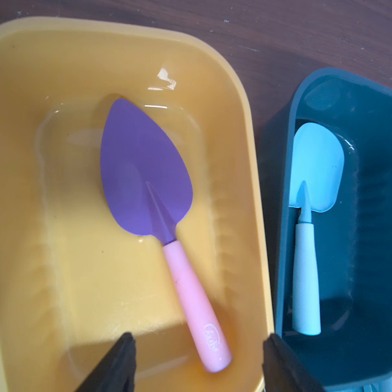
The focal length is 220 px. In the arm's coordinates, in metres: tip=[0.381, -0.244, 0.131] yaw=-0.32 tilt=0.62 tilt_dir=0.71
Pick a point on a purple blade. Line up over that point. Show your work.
Purple blade: pixel (144, 169)
Where the gripper would land: (154, 271)
Gap right in the picture ≈ -0.012 m
Gap up in the picture ≈ 0.083 m
Picture right, in the arm's axes = (cos(yaw), sin(yaw)) = (cos(-0.32), sin(-0.32)) = (0.949, -0.315)
Picture up, in the arm's axes = (-sin(yaw), cos(yaw)) = (0.315, 0.949)
Move = gap right × picture right + gap up × picture up = -0.012 × (0.949, -0.315) + 0.083 × (0.315, 0.949) = (0.015, 0.083) m
Target = tip + move = (0.381, -0.244) + (0.015, 0.083) = (0.396, -0.161) m
Distance to move = √(0.015² + 0.083²) = 0.084 m
Lined up before the move (within 0.02 m)? 0.084 ≥ 0.02, so no
